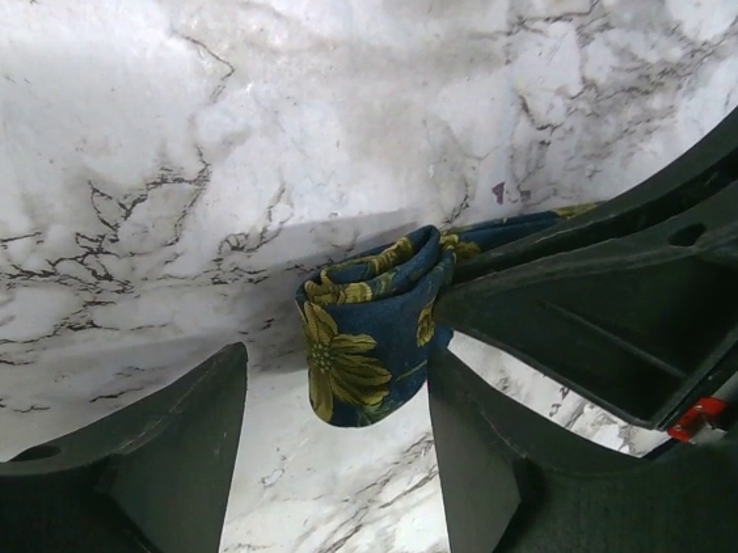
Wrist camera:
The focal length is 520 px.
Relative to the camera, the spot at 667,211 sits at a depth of 16.4 cm.
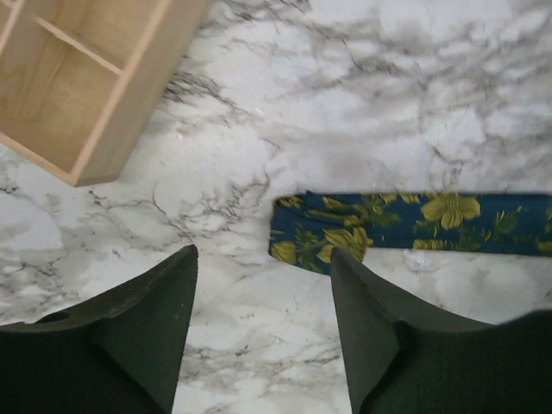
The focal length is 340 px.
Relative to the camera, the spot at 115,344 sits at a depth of 7.5 cm.
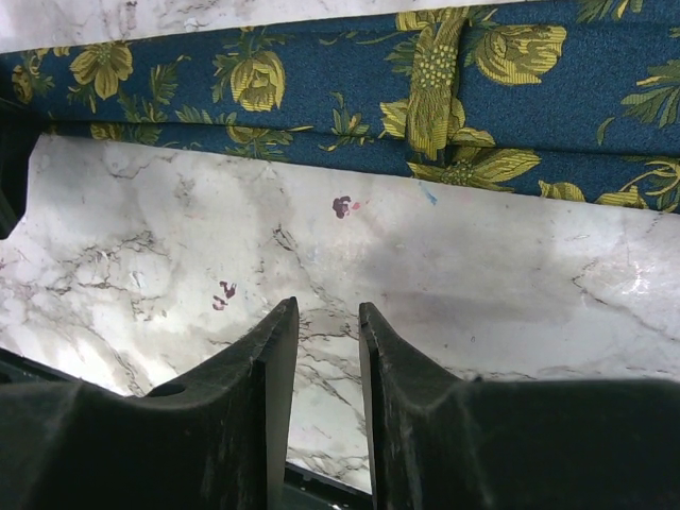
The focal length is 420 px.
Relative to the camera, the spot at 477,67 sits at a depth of 12.2 cm.
